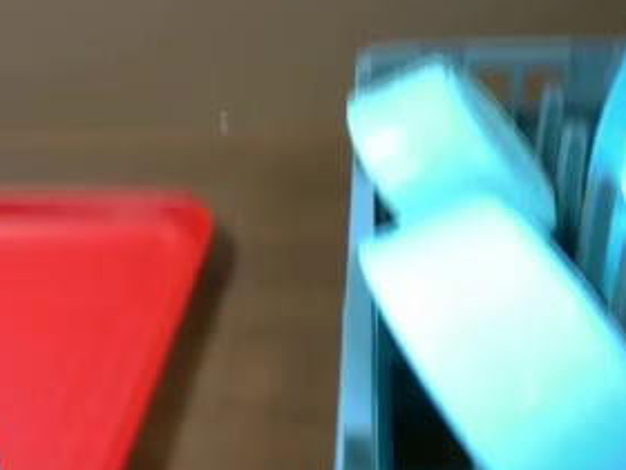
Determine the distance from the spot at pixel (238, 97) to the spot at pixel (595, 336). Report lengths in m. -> 0.469 metres.
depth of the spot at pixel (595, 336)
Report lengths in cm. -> 19.1 centimetres.
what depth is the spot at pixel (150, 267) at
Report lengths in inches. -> 17.5 inches.
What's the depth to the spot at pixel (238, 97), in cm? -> 61.6 centimetres.
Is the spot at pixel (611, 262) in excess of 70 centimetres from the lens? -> No.
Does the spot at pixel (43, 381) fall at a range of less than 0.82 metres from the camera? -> Yes.
